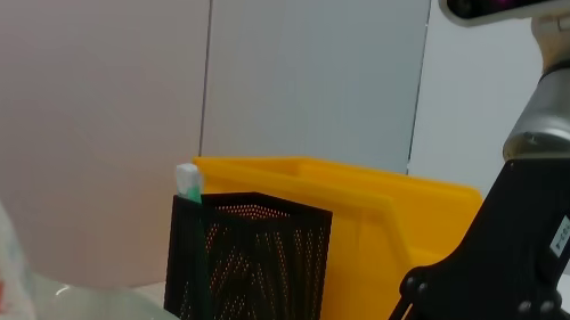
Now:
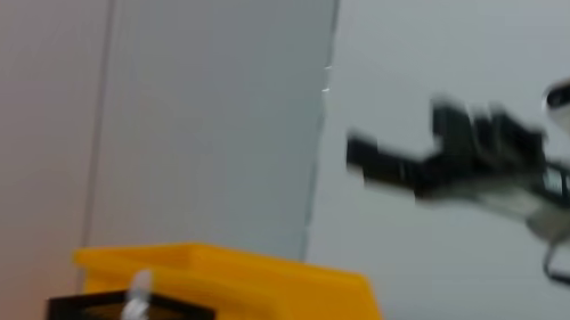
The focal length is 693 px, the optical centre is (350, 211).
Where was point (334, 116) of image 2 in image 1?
[438, 34]
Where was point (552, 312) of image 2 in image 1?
out of view
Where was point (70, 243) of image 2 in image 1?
[186, 155]
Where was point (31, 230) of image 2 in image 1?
[150, 141]
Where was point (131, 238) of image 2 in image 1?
[242, 153]
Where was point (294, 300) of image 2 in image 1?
[403, 211]
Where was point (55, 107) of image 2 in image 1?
[169, 19]
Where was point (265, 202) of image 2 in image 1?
[368, 122]
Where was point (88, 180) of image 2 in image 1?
[201, 93]
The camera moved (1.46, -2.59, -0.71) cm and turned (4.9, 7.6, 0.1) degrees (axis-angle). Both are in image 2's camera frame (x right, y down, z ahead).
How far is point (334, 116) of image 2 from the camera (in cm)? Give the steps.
In image 1: (438, 34)
Lens distortion: small
Without the rotation = (438, 34) rotated by (-4.9, -7.6, -0.1) degrees = (345, 97)
Disparity in y = 97 - 116 = -19 px
Pixels from centre = 97 - 211 = -114 px
Depth = (focal length · move down - pixels from centre · move ahead) / disparity = (693 · (-2.59) - (-114) · (-0.71)) / (-19) = (-1794.87 - 80.94) / (-19) = -1875.81 / (-19) = 98.7 cm
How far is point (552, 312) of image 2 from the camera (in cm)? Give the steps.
In image 1: out of view, so can't triangulate
Depth by eye ≈ 93.6 cm
